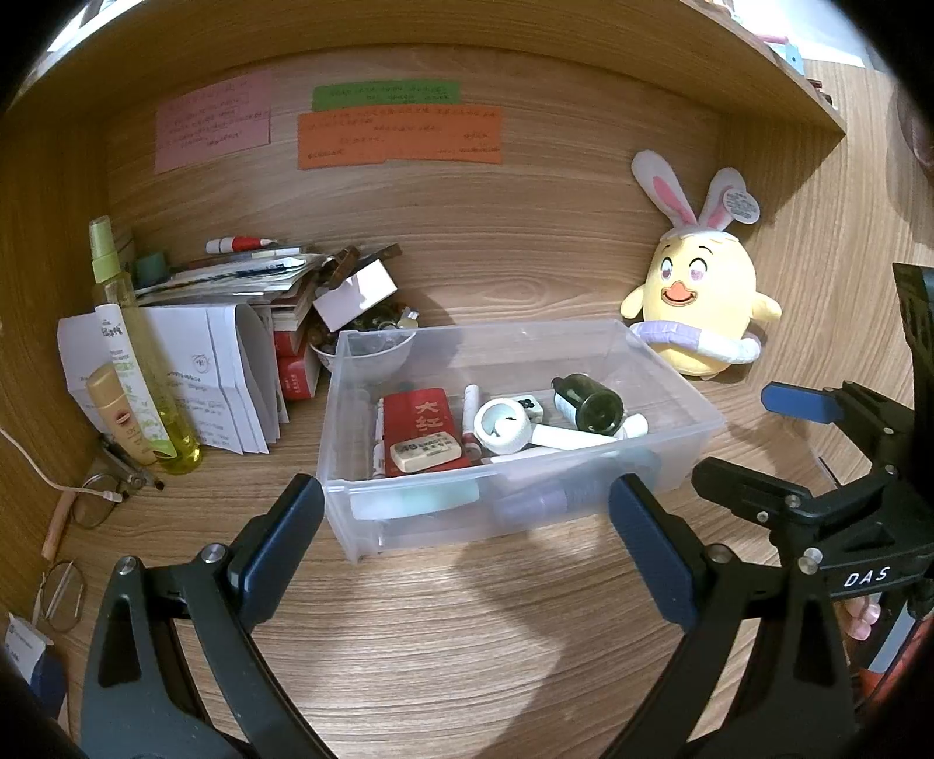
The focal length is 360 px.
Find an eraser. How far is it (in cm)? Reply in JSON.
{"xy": [436, 449], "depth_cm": 21.3}
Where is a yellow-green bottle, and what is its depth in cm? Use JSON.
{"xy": [180, 454], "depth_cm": 22.3}
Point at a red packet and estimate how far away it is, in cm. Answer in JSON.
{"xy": [413, 414], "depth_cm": 28.1}
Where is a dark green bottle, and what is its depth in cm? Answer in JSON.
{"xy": [588, 404], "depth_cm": 25.5}
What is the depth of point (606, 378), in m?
0.35
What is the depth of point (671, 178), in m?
0.33
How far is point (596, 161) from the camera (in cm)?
33.9
